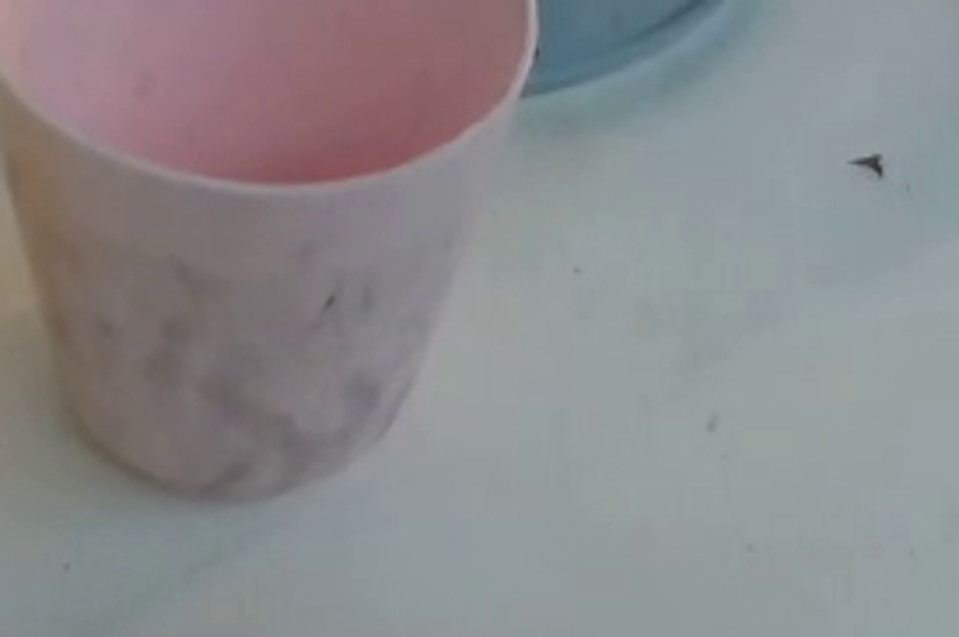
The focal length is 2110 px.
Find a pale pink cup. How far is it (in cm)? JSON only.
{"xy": [260, 29], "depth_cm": 34.1}
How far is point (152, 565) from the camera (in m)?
0.345
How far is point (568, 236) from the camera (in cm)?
40.3
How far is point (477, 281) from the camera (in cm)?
39.2
